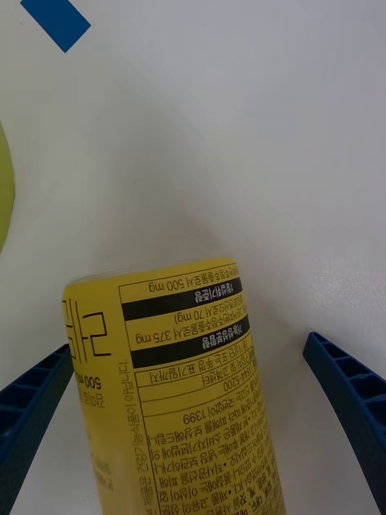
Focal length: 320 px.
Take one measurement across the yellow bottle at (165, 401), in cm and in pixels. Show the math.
True span ≈ 5.7 cm
Opposite edges: (84, 417), (259, 383)
Span in the image = sqrt((259 - 84)^2 + (417 - 383)^2) = 178 px
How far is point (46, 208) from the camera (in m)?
0.160
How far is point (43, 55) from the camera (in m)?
0.160
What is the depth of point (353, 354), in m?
0.139
